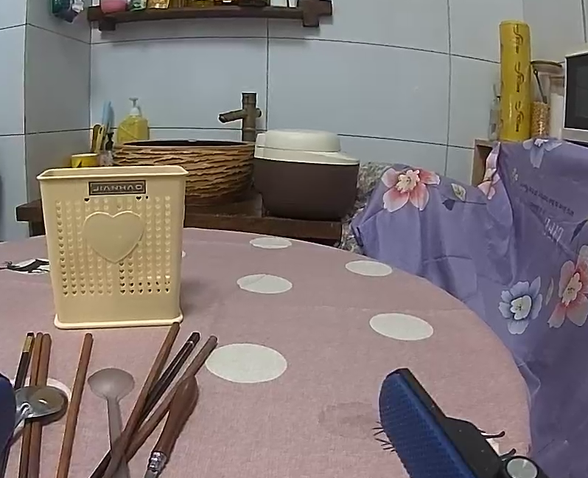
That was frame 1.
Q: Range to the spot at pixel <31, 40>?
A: About 38.1 inches
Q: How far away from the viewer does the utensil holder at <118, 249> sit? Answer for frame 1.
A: About 16.0 inches
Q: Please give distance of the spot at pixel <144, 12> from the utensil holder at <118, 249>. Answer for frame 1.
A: About 43.9 inches
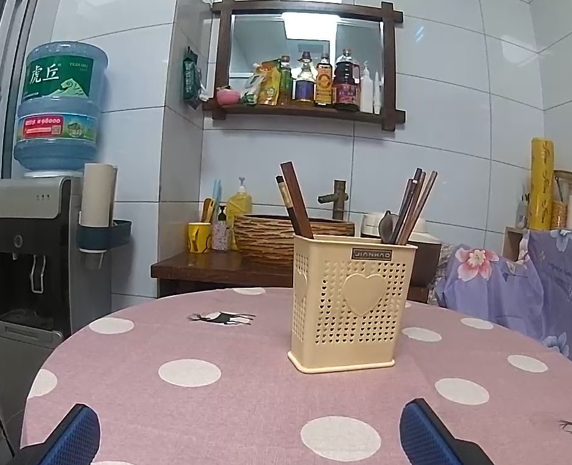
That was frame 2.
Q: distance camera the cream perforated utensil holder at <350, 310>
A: About 16.6 inches
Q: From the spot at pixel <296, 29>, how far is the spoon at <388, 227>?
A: About 50.5 inches
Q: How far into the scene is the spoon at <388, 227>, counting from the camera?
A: About 18.7 inches
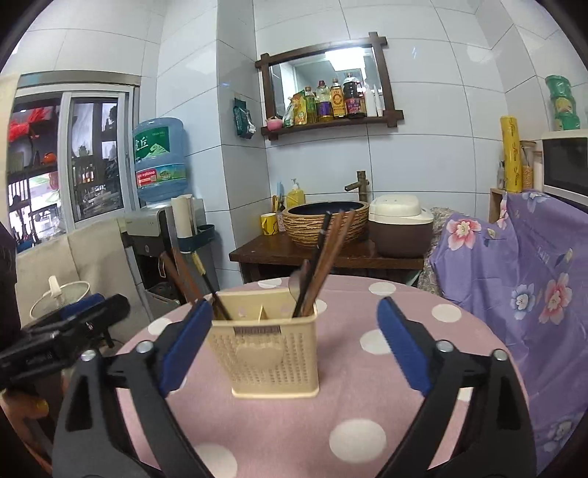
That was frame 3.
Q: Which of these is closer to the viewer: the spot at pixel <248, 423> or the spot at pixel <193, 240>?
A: The spot at pixel <248, 423>
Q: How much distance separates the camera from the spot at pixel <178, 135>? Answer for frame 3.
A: About 34.5 inches
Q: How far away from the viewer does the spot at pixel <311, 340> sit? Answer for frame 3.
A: About 9.4 inches
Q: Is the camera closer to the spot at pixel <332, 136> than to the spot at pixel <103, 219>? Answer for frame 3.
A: No
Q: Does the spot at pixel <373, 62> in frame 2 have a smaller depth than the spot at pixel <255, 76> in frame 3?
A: No
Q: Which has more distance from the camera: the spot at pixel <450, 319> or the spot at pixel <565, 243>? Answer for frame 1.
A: The spot at pixel <565, 243>
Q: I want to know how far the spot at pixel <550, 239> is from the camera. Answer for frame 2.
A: About 42.3 inches
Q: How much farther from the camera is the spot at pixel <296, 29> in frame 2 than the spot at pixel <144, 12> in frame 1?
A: 8.1 inches
